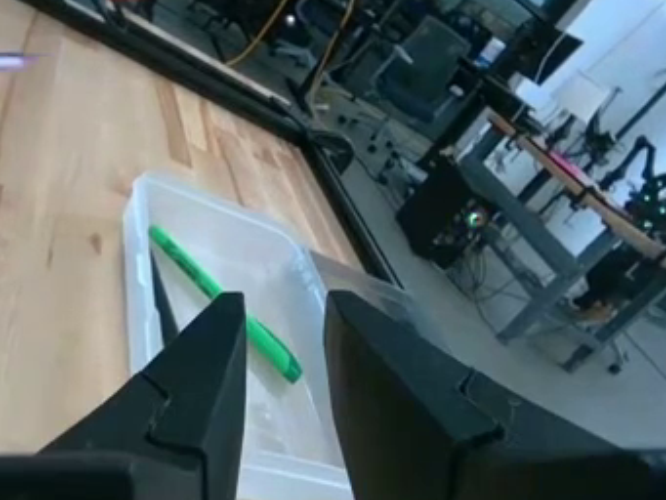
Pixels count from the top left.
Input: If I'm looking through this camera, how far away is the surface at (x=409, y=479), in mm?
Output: ~77 millimeters
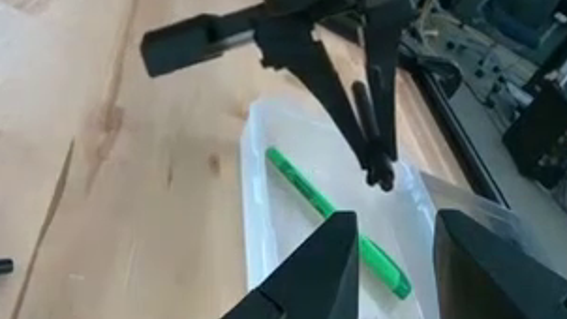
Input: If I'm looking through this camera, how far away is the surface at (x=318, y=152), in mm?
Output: ~424 millimeters
